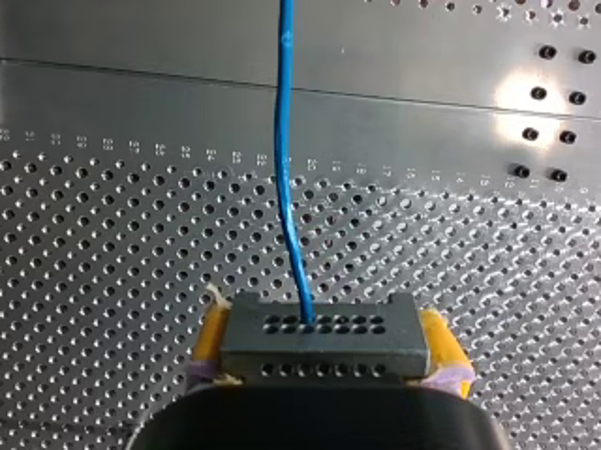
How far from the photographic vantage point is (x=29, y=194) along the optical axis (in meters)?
0.462

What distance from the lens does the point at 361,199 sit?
0.458 m

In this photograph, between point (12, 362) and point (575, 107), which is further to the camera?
point (12, 362)

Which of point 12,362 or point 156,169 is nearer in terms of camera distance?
point 156,169

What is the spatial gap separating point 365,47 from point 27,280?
0.334 m

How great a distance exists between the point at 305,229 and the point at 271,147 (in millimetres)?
73

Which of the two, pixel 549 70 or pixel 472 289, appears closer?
pixel 549 70

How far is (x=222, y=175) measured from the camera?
1.495 feet

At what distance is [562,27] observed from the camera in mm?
416

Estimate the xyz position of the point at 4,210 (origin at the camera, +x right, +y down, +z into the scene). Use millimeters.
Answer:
(-238, -11, 466)

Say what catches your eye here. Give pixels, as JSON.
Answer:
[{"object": "grey connector", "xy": [325, 336]}]

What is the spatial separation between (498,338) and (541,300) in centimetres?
4.9

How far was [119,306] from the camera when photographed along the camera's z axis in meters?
0.487

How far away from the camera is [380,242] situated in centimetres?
46.6

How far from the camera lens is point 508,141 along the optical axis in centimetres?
44.0

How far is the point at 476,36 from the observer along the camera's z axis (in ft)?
1.374

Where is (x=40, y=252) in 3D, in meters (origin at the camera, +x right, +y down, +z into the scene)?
(-0.214, 0.023, 0.474)

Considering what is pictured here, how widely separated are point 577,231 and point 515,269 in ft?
0.189
